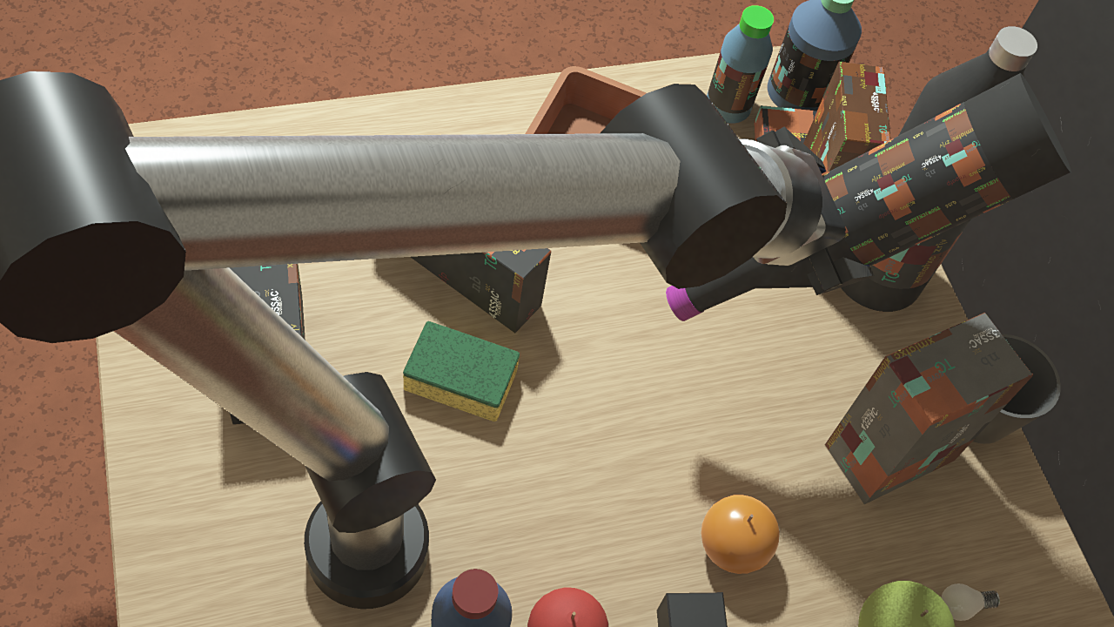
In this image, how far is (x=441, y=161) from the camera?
53.6 centimetres

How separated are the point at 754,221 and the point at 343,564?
18.32 inches

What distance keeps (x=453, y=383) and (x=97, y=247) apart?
575 millimetres

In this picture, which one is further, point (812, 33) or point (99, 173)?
point (812, 33)

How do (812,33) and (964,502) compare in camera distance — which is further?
(812,33)

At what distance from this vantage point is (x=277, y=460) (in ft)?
3.255

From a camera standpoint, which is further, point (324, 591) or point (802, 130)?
point (802, 130)

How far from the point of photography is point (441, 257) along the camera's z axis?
1.069 meters

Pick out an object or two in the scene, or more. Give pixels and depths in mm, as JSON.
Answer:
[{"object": "bulb", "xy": [968, 601], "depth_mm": 962}, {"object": "sponge", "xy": [460, 371], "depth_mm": 1017}]

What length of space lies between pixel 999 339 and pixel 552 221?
1.680ft

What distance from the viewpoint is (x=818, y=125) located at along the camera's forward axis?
109.2 cm

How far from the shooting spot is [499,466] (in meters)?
1.011

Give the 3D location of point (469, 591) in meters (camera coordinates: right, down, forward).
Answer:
(-0.057, 0.182, 0.793)

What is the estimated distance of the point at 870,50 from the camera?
88.03 inches

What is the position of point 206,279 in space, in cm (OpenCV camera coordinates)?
(-15.6, -1.5, 53.8)

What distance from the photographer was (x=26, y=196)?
0.439 m

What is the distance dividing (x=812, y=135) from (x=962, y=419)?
311 millimetres

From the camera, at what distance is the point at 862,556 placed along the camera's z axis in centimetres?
100.3
